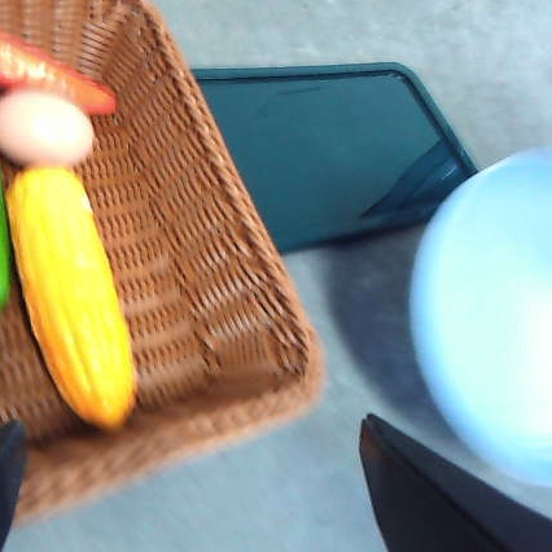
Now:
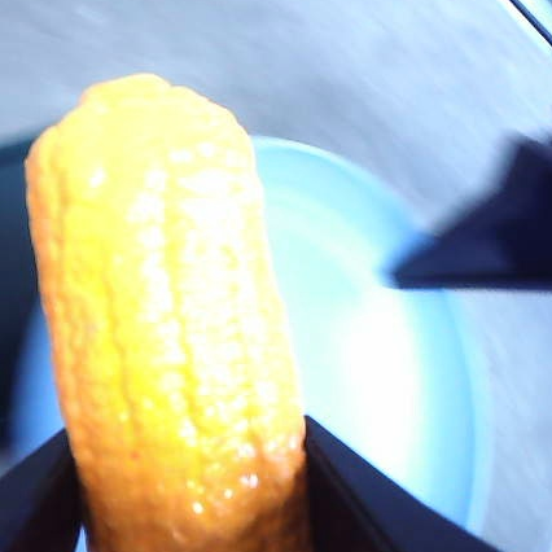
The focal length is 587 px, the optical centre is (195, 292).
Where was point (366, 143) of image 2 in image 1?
[535, 135]
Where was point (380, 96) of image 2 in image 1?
[549, 104]
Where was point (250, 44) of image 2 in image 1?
[448, 44]
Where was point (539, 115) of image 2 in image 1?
out of view
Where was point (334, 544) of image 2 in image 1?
on the gripper
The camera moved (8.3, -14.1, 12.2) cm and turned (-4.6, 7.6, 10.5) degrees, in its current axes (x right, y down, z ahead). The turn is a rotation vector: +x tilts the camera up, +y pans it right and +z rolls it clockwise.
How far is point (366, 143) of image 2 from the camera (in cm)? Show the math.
Match in image 1: (535, 135)
Lens distortion: small
Without the rotation = (535, 135) rotated by (4.6, -7.6, -10.5) degrees = (410, 44)
Parallax in y = 44 - 143 = -99 px
Pixels from centre = 44 - 292 = -248 px
Depth = (focal length · move down - pixels from centre · move ahead) / parallax = (587 · (-14.1) - (-248) · 12.2) / (-99) = (-8276.7 - (-3025.6)) / (-99) = -5251.1 / (-99) = 53.0 cm
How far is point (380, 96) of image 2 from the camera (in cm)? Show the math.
Match in image 1: (549, 104)
Lens distortion: small
Without the rotation = (549, 104) rotated by (4.6, -7.6, -10.5) degrees = (418, 11)
Parallax in y = 11 - 96 = -85 px
Pixels from centre = 11 - 292 = -281 px
Depth = (focal length · move down - pixels from centre · move ahead) / parallax = (587 · (-14.1) - (-281) · 12.2) / (-85) = (-8276.7 - (-3428.2)) / (-85) = -4848.5 / (-85) = 57.0 cm
